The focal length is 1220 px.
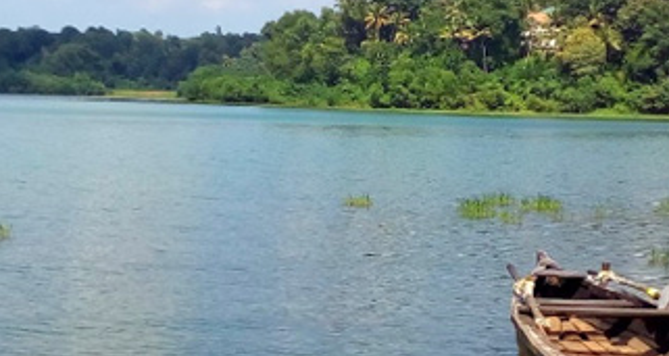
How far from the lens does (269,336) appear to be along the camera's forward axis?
15851 millimetres

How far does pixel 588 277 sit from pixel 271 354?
4546mm

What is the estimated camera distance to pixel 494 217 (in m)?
30.5

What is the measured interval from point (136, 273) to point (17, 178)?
1903cm

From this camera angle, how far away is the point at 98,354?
1428 cm

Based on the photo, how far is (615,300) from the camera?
15.4 meters

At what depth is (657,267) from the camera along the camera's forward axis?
75.1 feet

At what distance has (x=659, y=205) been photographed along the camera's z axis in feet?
113

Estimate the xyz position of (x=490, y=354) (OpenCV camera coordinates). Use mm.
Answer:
(1933, 2206, 15300)

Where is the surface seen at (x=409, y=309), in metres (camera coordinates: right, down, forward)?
(1.10, 1.94, 18.13)

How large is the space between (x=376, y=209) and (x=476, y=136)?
36.2 m

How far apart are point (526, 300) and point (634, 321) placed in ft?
4.15

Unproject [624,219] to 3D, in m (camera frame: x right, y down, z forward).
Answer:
(7.18, 1.05, 31.04)

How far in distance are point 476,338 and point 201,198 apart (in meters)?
18.0

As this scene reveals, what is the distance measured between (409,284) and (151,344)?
6497 mm

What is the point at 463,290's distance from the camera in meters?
20.0

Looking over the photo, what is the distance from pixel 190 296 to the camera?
18.5 meters

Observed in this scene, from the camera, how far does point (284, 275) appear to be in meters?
21.0
